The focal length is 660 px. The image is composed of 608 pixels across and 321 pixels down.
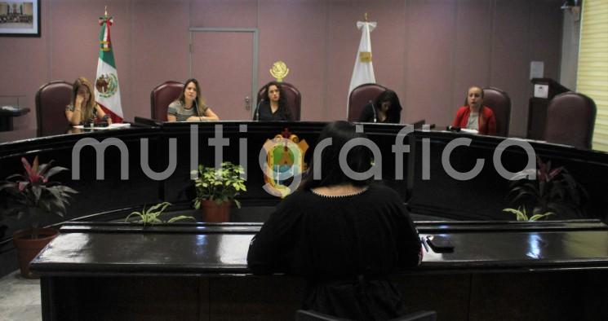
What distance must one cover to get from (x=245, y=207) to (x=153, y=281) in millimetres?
2972

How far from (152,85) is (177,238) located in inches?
246

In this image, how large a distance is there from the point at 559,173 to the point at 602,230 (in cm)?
173

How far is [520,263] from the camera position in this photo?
7.29 ft

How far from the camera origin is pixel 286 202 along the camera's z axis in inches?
74.6

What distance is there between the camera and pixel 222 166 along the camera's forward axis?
16.8ft

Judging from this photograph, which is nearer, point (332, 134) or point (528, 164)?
point (332, 134)

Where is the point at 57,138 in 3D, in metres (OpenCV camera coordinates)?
(-1.64, -0.15, 4.38)

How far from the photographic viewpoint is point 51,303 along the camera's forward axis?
2.17 m

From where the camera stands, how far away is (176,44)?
8.30 metres

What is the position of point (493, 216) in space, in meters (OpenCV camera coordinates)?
(1.41, 0.42, 4.88)

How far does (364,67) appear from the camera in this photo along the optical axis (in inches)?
300

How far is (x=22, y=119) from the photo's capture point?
26.5ft

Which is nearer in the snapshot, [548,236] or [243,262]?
[243,262]

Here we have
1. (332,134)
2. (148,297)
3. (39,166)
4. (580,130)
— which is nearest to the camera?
(332,134)

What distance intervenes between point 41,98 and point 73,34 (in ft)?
9.44

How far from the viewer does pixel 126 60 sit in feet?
27.2

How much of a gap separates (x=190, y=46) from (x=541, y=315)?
6.56m

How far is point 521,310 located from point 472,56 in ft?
21.2

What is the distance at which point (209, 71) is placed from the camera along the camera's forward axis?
8344 mm

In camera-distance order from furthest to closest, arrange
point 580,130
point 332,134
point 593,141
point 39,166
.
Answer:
point 593,141
point 580,130
point 39,166
point 332,134

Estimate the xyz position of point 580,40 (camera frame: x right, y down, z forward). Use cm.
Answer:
(343, -149, 815)
